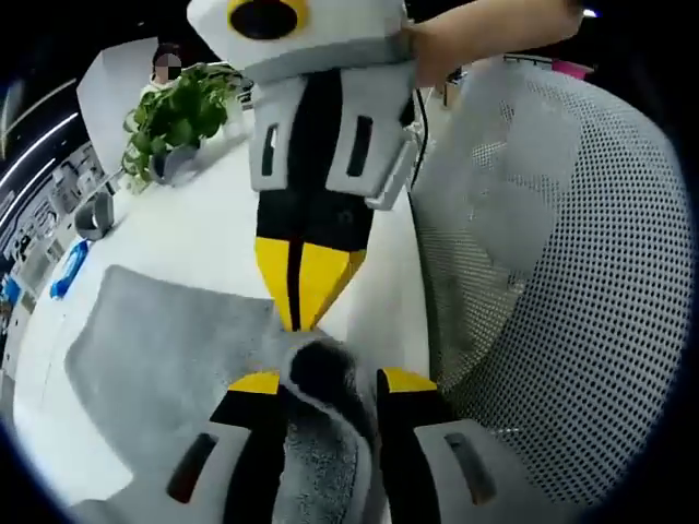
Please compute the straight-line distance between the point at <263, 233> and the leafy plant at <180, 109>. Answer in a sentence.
The real-world distance between the point at <263, 233> and the leafy plant at <180, 109> is approximately 22.6 inches.
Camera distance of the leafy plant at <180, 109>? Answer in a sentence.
The range from the camera to the leafy plant at <180, 109> is 14.2 inches.
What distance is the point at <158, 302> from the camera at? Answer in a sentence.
The z-distance from the camera to the point at <158, 302> is 7.0 inches.
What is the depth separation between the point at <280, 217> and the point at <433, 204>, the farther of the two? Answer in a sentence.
The range offset of the point at <433, 204> beyond the point at <280, 217> is 4.8 inches.
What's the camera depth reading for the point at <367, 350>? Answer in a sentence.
The point at <367, 350> is at a depth of 5.6 inches.
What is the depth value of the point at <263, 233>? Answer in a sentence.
Seen from the camera, the point at <263, 233> lies at a depth of 4.0 inches.
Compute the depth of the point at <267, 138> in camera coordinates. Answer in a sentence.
The scene depth at the point at <267, 138> is 3.7 inches.
